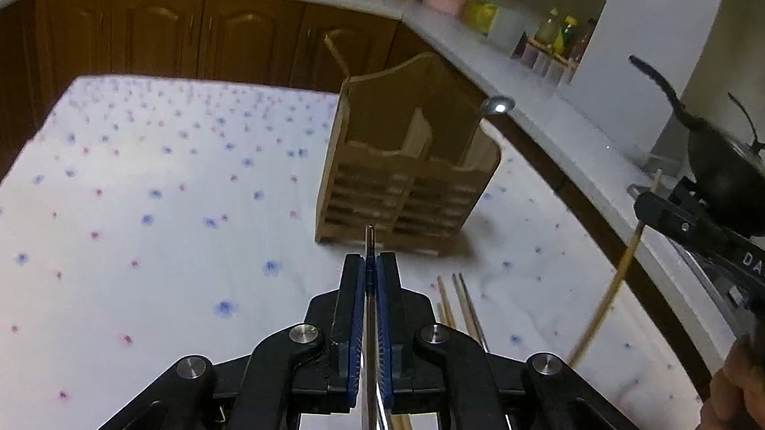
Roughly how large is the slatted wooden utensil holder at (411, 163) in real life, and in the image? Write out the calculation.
True span ≈ 18.8 cm
Edge pixels: (402, 248), (420, 55)
Apparent span = √((420 − 402)² + (248 − 55)²) = 194 px
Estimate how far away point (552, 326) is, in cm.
32.5
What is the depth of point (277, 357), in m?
0.066
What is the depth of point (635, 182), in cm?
60.4
